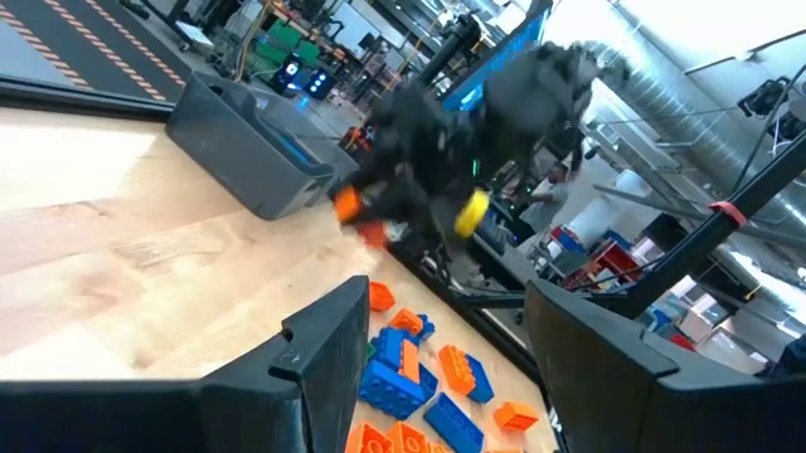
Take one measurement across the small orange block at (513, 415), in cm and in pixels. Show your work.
Real size: about 5.9 cm
Opposite edges: (494, 413), (537, 419)
Size in the image = sqrt((537 - 494)^2 + (419 - 413)^2) = 43 px
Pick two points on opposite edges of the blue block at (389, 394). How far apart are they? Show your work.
Real size: about 3.4 cm
Opposite edges: (381, 409), (399, 376)
Size in the image = sqrt((399 - 381)^2 + (409 - 376)^2) = 38 px
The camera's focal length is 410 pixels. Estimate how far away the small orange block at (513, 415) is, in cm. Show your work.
Depth = focal length * real size / size in the image = 410 * 5.9 / 43 = 56.3 cm
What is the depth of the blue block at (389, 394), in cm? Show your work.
Depth = focal length * real size / size in the image = 410 * 3.4 / 38 = 36.7 cm
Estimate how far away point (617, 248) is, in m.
4.579
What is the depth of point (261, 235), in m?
0.484
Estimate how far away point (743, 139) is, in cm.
424.0
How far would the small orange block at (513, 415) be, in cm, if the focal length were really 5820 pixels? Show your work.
Depth = focal length * real size / size in the image = 5820 * 5.9 / 43 = 798.6 cm
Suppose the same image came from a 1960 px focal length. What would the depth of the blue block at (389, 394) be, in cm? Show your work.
Depth = focal length * real size / size in the image = 1960 * 3.4 / 38 = 175.4 cm
